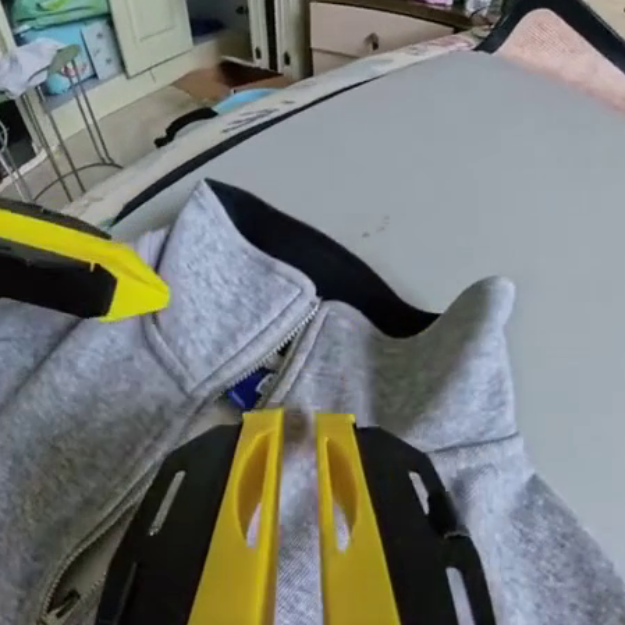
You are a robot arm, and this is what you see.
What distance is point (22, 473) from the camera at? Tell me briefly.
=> About 18.8 cm from the camera.
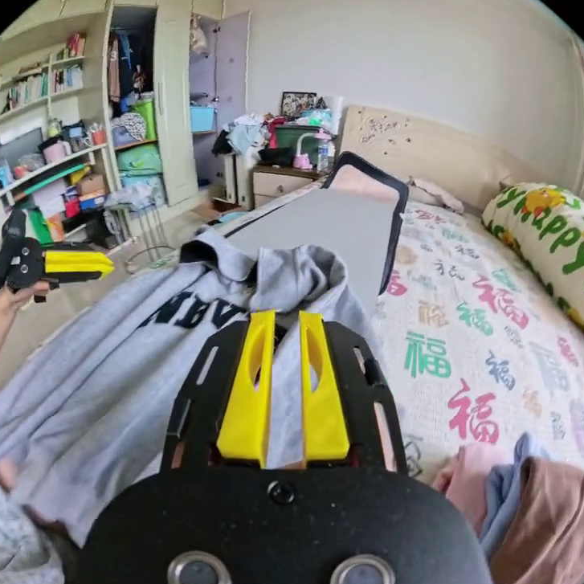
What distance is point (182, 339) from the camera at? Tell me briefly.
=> About 36.5 cm from the camera.
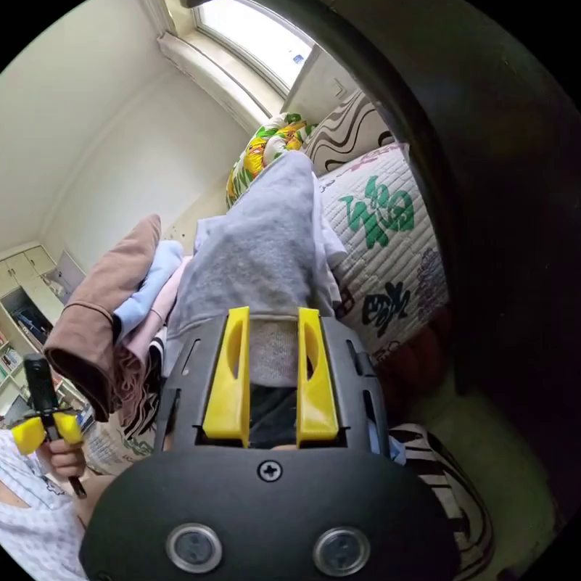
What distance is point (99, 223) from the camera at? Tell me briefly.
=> About 223.8 cm from the camera.
